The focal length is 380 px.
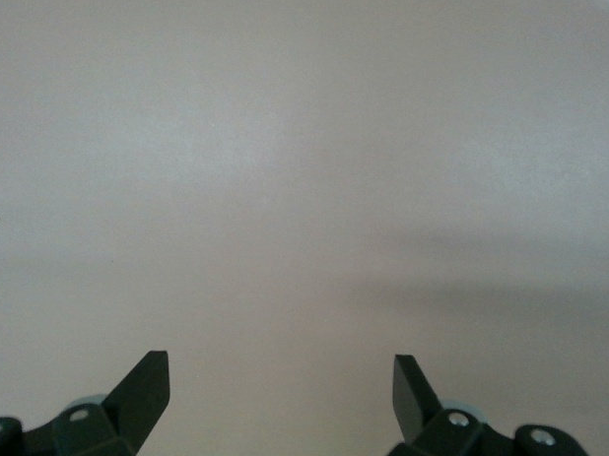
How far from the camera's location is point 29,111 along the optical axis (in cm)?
59.3

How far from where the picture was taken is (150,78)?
22.80 inches

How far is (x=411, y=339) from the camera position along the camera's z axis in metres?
0.596

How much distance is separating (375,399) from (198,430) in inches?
11.77

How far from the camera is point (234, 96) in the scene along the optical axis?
0.576 m

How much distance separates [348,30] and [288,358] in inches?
20.11

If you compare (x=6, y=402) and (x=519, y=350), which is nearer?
(x=519, y=350)

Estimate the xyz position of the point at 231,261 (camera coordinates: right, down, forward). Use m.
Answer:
(-0.115, 0.053, 0.599)

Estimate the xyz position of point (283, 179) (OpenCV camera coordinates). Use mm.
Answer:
(-32, -73, 584)

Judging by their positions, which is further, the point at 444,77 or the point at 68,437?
the point at 444,77

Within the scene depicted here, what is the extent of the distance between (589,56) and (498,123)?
6.08 inches

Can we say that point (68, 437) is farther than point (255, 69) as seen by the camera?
No

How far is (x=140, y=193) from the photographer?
597 mm

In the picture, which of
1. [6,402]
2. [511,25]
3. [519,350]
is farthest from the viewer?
[6,402]

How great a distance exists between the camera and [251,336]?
1.998 feet

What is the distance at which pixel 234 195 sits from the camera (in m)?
0.590

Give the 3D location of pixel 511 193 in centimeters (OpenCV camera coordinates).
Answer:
(31.1, -5.2, 56.9)

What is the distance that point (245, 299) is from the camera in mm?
604

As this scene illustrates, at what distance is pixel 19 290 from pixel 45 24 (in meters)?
0.420

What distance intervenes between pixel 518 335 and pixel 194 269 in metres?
0.518

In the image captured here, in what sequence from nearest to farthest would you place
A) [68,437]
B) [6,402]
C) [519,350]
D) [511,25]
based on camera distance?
[68,437] → [511,25] → [519,350] → [6,402]

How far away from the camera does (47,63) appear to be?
1.918 ft

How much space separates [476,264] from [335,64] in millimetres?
369
